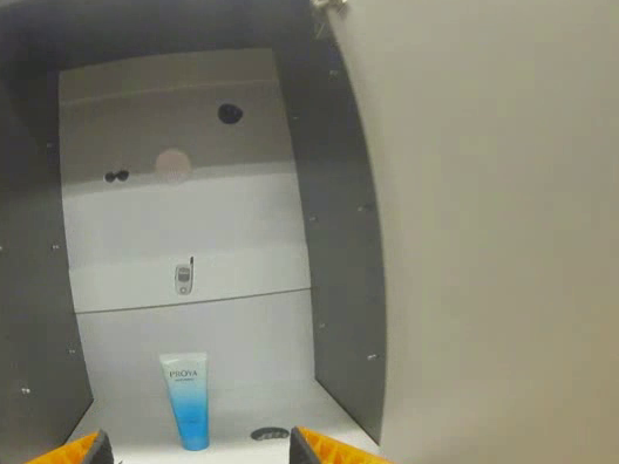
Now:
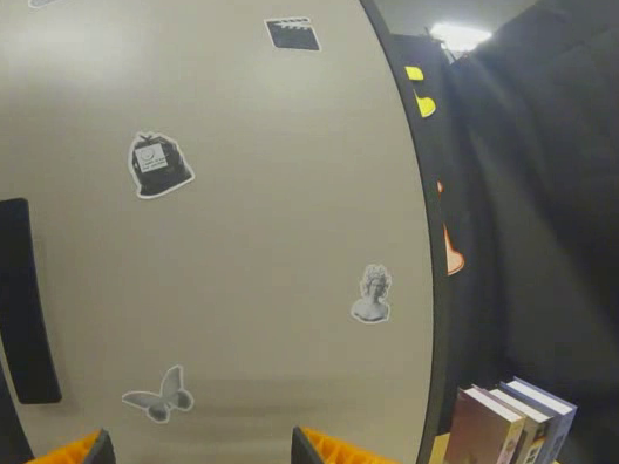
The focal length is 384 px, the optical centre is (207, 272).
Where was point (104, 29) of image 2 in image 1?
moved
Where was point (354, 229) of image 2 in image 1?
moved
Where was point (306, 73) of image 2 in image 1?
moved
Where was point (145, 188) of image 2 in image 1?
moved
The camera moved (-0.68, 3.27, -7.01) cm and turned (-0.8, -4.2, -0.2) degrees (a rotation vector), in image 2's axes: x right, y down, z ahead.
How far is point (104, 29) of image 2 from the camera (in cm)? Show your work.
In image 1: it moved, so can't triangulate
Depth ≈ 21.9 cm
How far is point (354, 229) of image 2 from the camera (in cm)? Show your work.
In image 1: it moved, so can't triangulate
Depth ≈ 22.5 cm
